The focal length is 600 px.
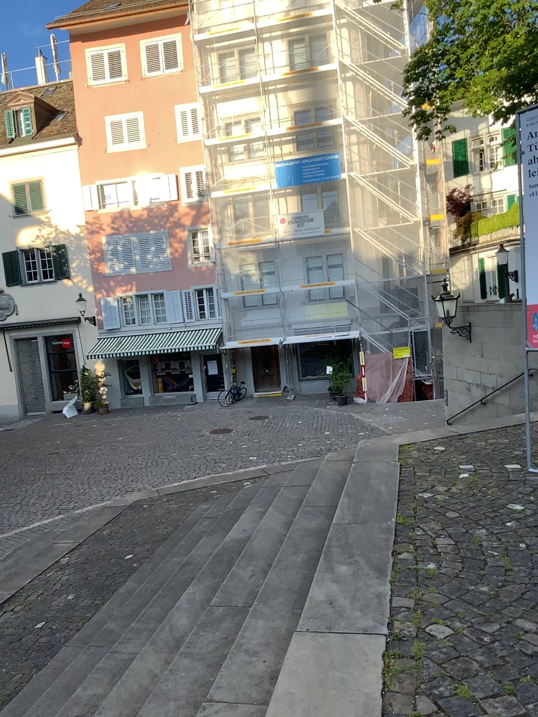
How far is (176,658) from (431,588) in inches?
50.9

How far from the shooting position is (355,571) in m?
2.92

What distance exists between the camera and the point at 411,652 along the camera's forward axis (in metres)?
2.22

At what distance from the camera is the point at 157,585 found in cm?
452

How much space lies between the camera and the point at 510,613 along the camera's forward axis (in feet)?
8.03

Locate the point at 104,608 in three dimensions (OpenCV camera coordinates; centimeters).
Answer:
(-130, 203, 473)

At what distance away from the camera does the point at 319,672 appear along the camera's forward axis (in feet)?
6.89

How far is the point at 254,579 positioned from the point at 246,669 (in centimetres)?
103

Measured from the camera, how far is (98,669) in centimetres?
340

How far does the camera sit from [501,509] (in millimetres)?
3625

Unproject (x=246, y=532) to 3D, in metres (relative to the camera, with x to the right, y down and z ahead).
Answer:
(-0.16, 1.39, 4.59)

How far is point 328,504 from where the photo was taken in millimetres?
4309

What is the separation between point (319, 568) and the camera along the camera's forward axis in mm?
2996

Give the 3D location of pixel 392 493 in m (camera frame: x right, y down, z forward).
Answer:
(0.86, 0.99, 4.14)
